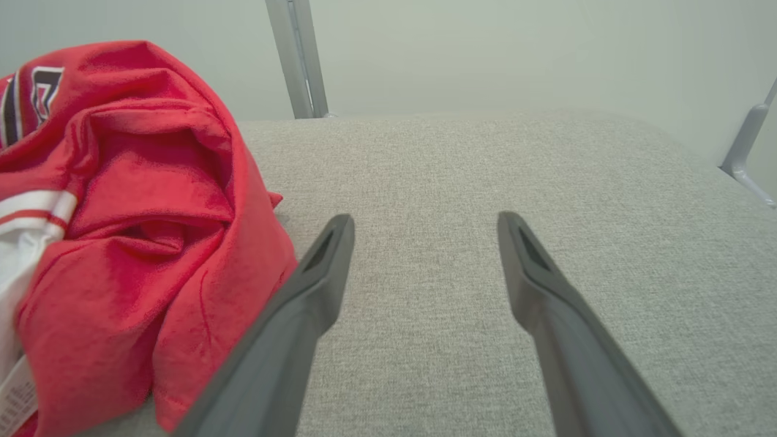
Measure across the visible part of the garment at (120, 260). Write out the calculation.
True span ≈ 17.4 cm
Opposite edges: (120, 42), (120, 414)
Span in the image = 414 − 42 = 372 px
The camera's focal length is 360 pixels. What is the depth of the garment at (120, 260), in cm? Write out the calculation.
Distance from the camera = focal length × true span / span in the image = 360 × 17.4 / 372 = 16.8 cm
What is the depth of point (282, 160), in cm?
33.8
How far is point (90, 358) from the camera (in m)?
0.130
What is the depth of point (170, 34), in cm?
65.3
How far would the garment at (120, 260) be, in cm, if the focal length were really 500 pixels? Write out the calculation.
Distance from the camera = focal length × true span / span in the image = 500 × 17.4 / 372 = 23.4 cm
